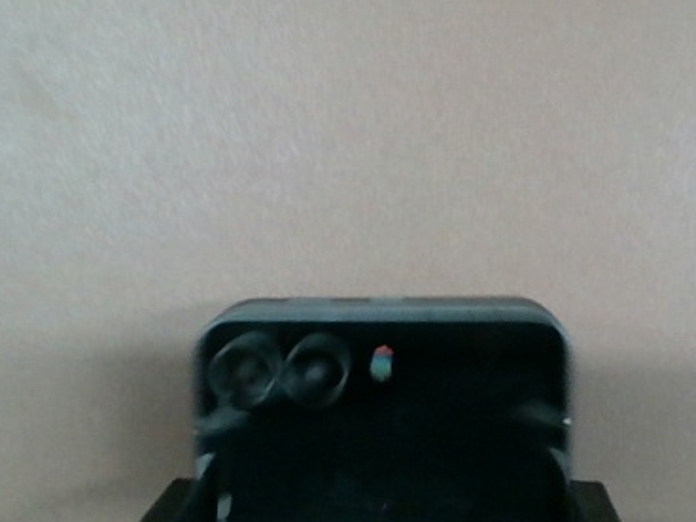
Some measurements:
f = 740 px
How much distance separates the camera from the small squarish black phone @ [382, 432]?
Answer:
The small squarish black phone @ [382, 432] is at a depth of 132mm.
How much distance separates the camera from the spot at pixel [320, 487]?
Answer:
The spot at pixel [320, 487] is at a depth of 133mm.
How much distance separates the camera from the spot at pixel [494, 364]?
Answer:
The spot at pixel [494, 364] is at a depth of 129mm.
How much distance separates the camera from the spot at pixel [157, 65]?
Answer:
The spot at pixel [157, 65] is at a depth of 160mm.
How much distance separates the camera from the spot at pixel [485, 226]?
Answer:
The spot at pixel [485, 226] is at a depth of 168mm.
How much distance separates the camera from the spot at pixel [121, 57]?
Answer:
The spot at pixel [121, 57] is at a depth of 159mm.
